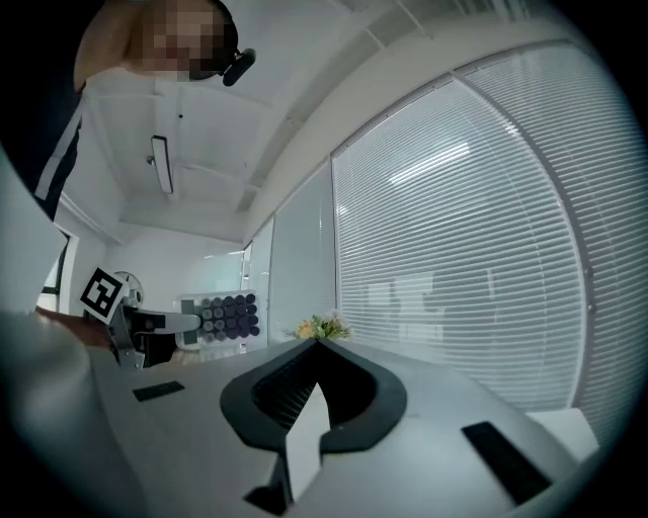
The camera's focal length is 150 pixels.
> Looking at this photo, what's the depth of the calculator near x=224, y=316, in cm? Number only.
22.5
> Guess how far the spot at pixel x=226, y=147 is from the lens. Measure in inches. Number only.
68.1
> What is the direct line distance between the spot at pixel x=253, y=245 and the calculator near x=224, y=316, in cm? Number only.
242.0
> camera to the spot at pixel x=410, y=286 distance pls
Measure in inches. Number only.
21.8
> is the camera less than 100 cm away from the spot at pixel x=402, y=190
Yes.
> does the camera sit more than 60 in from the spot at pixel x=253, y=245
Yes.
